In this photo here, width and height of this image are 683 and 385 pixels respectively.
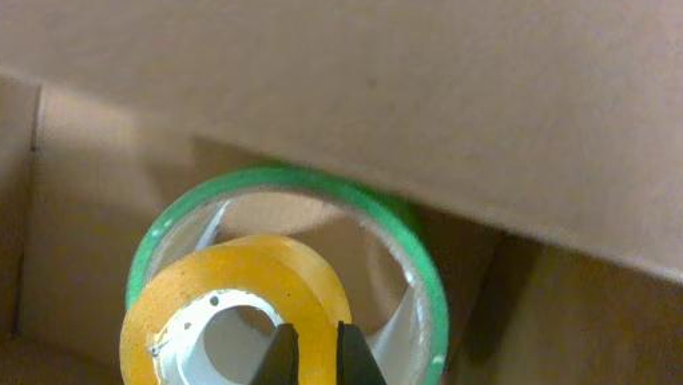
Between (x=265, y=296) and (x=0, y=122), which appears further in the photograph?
(x=0, y=122)

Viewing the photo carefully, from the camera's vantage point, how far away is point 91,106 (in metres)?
0.16

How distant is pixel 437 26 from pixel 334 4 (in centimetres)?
1.5

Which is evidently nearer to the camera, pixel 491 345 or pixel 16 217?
pixel 491 345

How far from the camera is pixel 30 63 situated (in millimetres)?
59

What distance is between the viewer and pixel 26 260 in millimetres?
180

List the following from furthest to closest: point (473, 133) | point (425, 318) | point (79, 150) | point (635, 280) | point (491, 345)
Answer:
point (79, 150) → point (491, 345) → point (425, 318) → point (635, 280) → point (473, 133)

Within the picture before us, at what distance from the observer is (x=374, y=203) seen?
4.18 inches

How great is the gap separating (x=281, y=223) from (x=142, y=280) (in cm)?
5.9

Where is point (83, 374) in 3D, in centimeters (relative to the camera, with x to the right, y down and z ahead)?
(-11.3, 8.0, 18.4)

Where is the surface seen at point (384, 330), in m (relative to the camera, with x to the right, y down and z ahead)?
(0.016, 0.054, 0.170)

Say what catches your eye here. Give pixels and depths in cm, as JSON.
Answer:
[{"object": "larger green tape roll", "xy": [424, 268], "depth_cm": 10.8}, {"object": "box walls", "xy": [431, 68], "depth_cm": 6.0}, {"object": "yellow tape roll", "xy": [183, 314], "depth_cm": 10.2}]

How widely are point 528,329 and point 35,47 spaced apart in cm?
12.8

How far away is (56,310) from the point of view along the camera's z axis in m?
0.18

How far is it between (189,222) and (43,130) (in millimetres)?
97

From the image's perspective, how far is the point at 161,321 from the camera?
101 millimetres

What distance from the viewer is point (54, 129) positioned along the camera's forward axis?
0.545 ft

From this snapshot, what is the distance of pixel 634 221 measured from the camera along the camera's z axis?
58 millimetres
